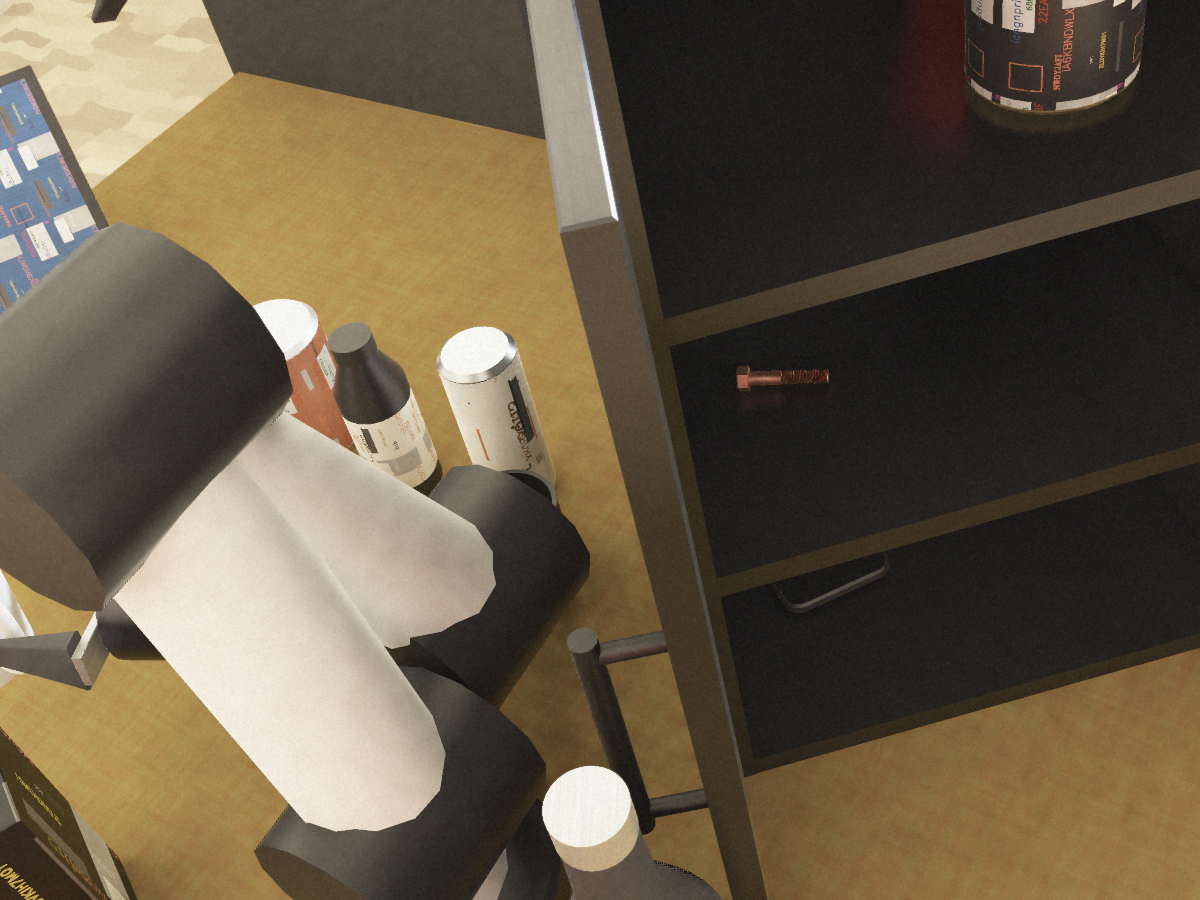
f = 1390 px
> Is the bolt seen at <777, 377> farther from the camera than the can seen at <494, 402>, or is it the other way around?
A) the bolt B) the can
B)
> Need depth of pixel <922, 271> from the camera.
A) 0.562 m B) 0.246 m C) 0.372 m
A)
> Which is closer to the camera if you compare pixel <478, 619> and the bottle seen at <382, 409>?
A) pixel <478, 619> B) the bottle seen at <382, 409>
A)
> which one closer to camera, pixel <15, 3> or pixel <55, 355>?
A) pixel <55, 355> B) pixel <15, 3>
A)
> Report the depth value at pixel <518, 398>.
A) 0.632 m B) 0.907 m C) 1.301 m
B)
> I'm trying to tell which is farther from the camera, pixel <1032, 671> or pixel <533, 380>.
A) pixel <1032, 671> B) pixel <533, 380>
B)
